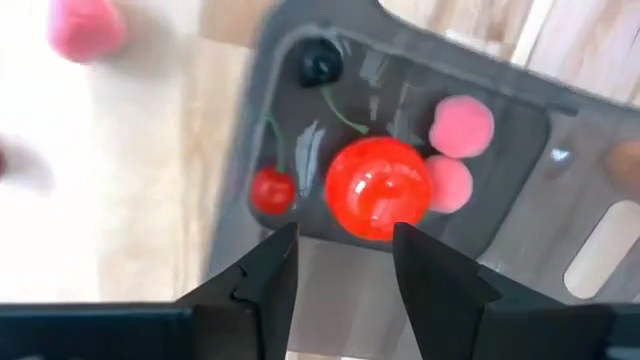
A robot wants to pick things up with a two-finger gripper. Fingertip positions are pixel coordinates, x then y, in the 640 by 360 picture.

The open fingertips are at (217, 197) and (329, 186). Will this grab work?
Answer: No

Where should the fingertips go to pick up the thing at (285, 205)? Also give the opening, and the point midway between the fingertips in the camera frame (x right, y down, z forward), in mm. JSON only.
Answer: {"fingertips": [[267, 223], [282, 138]], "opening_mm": 54, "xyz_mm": [-28, 0, 190]}

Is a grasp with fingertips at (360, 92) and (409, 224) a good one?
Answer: Yes

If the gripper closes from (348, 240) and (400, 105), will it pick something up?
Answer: Yes

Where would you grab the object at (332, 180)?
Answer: [[313, 214], [424, 137]]

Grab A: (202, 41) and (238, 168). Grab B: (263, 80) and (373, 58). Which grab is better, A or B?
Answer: B

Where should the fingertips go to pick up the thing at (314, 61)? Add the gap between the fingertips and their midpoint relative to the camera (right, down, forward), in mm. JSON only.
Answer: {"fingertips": [[275, 67], [359, 55]], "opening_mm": 44, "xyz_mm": [-2, -63, 168]}

